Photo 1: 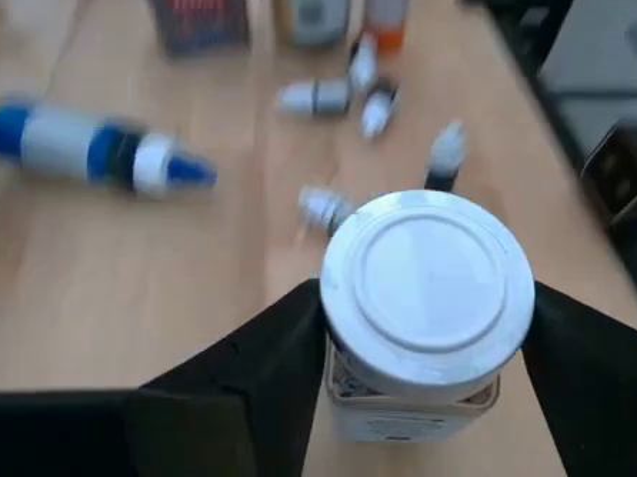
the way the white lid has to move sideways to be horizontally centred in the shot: left.
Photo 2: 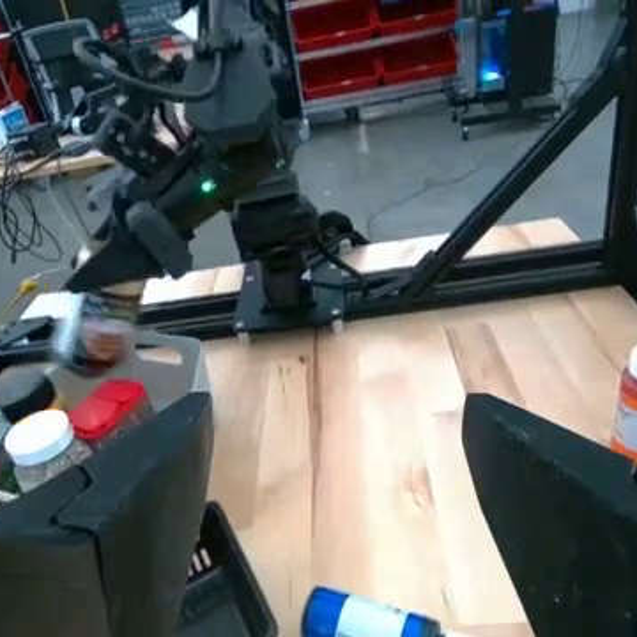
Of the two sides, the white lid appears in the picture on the left.
